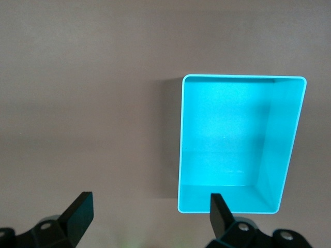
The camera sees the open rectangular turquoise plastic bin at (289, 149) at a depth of 16.6 inches.
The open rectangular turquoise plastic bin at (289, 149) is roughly 10.0 inches across.
